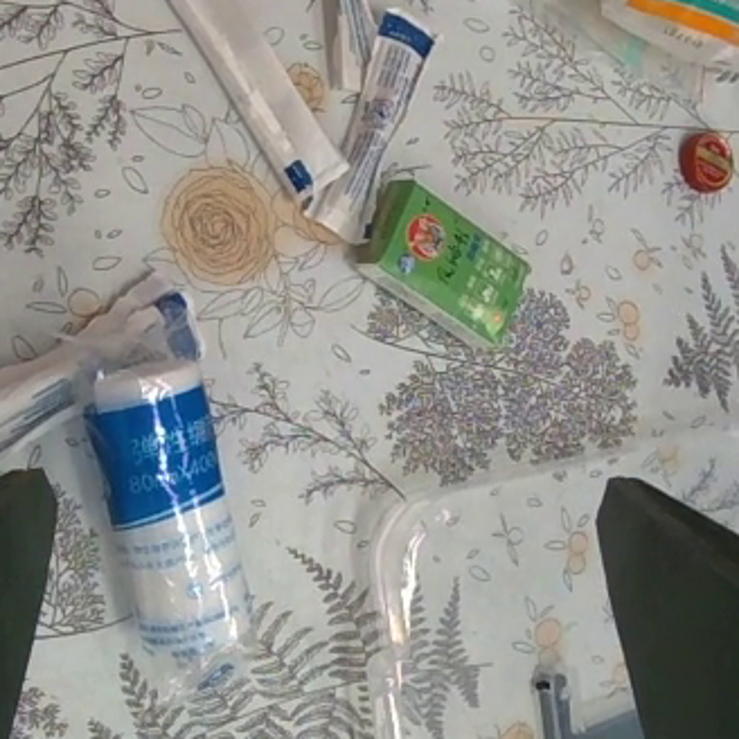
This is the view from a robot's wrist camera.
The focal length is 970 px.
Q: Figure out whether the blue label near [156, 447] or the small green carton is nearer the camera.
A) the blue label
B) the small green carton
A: A
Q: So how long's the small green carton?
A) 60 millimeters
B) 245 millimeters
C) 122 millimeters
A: A
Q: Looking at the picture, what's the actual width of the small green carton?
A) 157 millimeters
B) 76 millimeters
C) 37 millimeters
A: C
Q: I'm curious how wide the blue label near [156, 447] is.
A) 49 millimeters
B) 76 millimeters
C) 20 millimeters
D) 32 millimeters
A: D
